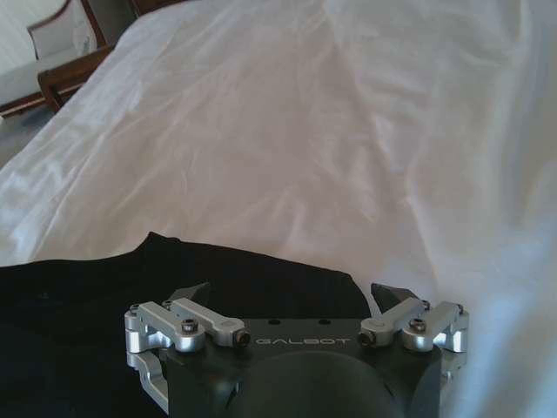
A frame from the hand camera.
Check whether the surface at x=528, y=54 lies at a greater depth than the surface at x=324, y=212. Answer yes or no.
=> yes
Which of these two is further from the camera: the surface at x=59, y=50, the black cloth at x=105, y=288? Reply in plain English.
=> That's the surface at x=59, y=50.
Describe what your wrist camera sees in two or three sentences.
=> A wrinkled white sheet fills most of the view, with a piece of black cloth lying on it at the lower left. My gripper, with its silver linkages and black body, is at the bottom edge. Part of a wooden-framed chair with pale upholstery shows in the top left corner.
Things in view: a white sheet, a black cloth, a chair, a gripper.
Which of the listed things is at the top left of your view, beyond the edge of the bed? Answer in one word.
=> Chair
